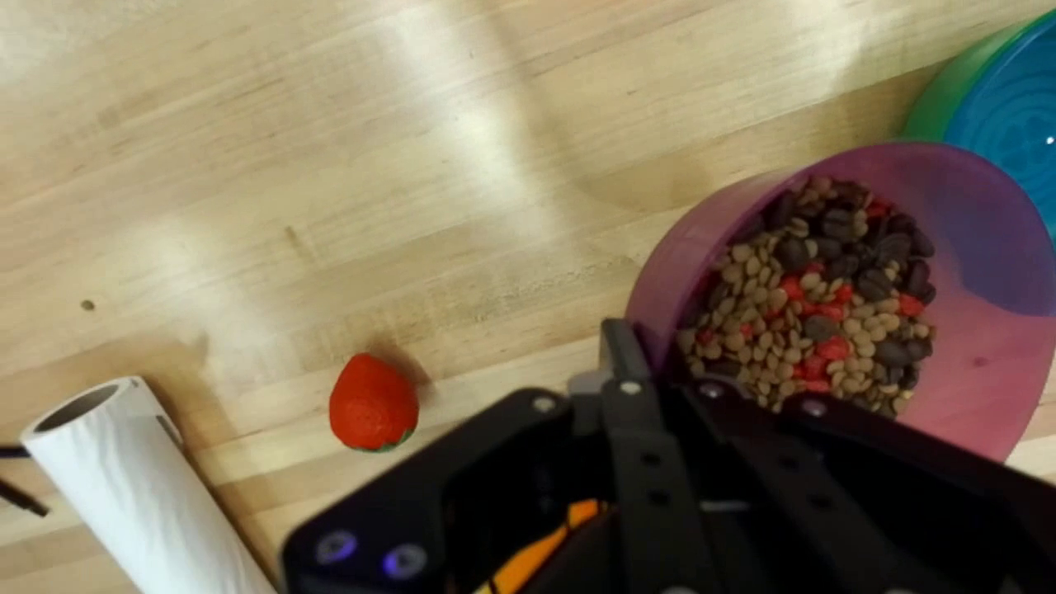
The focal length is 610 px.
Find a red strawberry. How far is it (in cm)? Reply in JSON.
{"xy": [374, 403], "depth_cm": 29.3}
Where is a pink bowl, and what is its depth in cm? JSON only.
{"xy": [987, 388], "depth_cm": 17.8}
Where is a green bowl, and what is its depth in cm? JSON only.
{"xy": [940, 107], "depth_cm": 22.6}
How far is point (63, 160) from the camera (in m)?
0.29
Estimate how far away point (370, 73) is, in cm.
26.6
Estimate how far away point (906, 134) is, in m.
0.25
